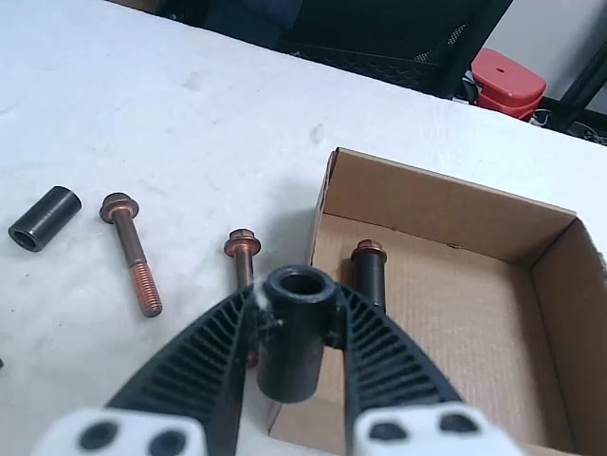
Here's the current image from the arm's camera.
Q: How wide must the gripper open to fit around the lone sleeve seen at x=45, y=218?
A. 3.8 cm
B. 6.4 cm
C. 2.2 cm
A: C
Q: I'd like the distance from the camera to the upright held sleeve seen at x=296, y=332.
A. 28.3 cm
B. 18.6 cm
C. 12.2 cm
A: C
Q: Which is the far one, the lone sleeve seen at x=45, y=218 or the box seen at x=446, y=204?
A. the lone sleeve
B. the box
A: B
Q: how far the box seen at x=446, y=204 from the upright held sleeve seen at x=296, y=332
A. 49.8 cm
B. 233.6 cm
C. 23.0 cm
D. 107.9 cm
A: C
